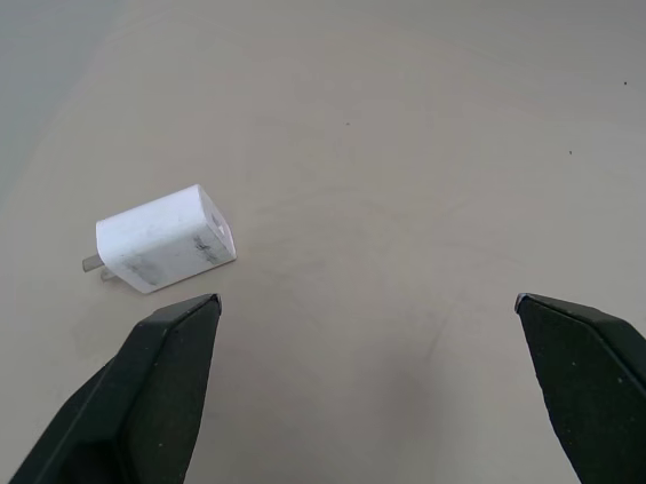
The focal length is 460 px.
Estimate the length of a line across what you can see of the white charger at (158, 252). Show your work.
Actual span ≈ 3.0 cm
Opposite edges: (140, 205), (170, 284)
Span in pixels = √((170 - 140)² + (284 - 205)²) = 85 px
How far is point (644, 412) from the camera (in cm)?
6.3
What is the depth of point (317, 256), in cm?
16.1
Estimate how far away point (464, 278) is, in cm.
14.8
